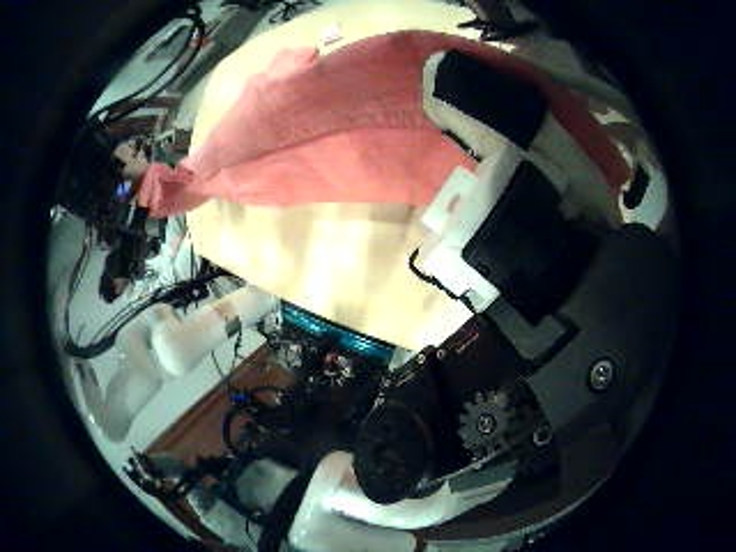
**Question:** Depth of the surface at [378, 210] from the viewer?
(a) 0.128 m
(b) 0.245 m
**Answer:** b

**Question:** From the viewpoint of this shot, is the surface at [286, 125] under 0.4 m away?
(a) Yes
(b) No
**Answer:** a

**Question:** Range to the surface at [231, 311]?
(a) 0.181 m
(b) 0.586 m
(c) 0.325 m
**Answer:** c

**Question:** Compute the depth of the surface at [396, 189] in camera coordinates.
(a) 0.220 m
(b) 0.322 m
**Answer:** a

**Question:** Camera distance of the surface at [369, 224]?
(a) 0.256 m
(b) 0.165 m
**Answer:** a

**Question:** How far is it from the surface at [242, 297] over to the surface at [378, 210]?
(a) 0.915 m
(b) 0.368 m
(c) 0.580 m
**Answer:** b

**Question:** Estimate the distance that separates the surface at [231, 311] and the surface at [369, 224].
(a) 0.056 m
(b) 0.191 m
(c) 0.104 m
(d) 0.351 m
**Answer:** d

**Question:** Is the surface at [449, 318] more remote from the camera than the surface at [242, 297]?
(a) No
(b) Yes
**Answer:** a

